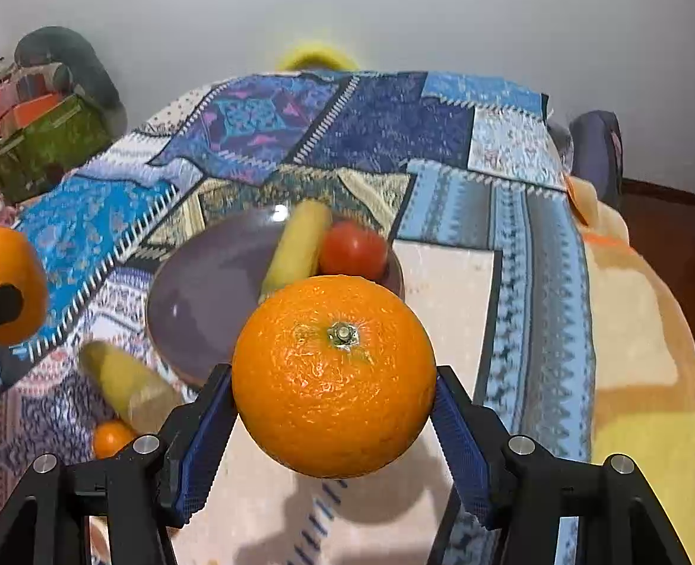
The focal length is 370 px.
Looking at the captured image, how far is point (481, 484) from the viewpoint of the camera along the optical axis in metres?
0.065

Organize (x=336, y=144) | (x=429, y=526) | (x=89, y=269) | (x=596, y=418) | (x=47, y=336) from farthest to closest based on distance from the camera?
(x=336, y=144)
(x=89, y=269)
(x=47, y=336)
(x=596, y=418)
(x=429, y=526)

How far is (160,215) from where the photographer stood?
356 millimetres

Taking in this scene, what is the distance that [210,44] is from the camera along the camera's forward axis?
1.095 metres

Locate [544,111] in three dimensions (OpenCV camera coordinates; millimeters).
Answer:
(297, -254, 450)

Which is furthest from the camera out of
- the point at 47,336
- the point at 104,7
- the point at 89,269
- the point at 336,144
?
the point at 104,7

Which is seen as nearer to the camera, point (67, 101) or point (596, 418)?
point (596, 418)

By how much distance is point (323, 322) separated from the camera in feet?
0.320

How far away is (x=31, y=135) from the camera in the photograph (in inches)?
35.66

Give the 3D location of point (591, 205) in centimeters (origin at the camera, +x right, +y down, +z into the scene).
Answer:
(29.2, -9.1, 36.2)

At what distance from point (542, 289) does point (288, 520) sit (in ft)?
0.787

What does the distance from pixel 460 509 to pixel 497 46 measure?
1.350 m

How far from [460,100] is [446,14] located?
2.707ft

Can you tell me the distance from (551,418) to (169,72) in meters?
1.582

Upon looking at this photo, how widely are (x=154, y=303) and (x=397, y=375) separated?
0.225 meters

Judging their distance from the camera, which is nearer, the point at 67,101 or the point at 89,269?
the point at 89,269

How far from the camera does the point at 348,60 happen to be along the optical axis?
1.129 meters

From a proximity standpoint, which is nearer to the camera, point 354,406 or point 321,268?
point 354,406

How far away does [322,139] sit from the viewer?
45.7cm

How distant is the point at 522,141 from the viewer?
0.402m

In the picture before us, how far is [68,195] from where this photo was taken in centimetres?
37.8

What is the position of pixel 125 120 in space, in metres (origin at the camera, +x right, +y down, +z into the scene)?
(-0.990, -0.734, 1.318)

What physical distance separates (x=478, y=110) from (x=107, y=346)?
1.672 ft
